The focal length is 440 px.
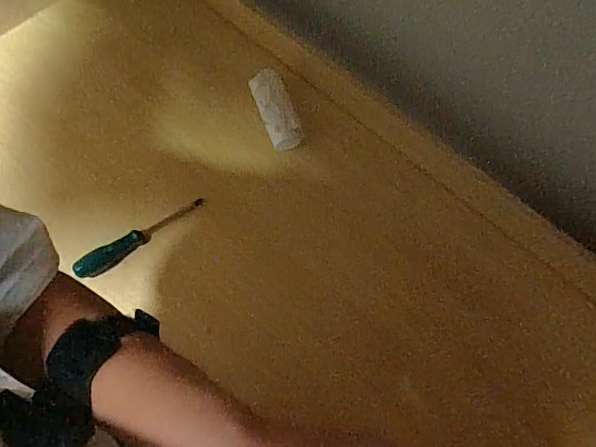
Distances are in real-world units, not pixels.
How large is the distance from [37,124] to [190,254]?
0.339 meters

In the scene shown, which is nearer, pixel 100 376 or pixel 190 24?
pixel 100 376

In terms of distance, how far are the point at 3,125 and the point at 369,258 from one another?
618mm

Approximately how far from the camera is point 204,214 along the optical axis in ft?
2.183

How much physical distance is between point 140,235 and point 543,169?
1.906 ft

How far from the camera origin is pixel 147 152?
699 mm

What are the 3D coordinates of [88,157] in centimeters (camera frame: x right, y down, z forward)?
(-32.8, -10.3, 69.3)

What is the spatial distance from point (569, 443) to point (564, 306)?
0.186 meters

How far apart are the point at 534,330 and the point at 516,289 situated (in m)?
0.063

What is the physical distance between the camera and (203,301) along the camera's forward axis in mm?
662

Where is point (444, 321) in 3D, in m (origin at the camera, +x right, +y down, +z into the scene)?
(0.229, 0.152, 0.687)

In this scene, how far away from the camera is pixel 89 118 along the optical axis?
729 mm

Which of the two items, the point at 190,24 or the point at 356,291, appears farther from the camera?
the point at 190,24

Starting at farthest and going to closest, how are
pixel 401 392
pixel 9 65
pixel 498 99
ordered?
1. pixel 9 65
2. pixel 401 392
3. pixel 498 99

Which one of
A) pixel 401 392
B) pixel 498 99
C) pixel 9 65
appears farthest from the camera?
pixel 9 65

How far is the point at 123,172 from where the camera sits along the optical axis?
27.00 inches

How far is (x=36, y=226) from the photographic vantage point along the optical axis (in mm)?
322

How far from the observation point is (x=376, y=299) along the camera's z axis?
68.7 centimetres

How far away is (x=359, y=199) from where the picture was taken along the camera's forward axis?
2.218 ft

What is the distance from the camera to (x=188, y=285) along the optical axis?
65.7 cm

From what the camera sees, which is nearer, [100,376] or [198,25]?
[100,376]

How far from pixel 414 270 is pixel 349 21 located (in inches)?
16.90

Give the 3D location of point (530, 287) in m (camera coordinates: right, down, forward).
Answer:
(0.347, 0.095, 0.661)
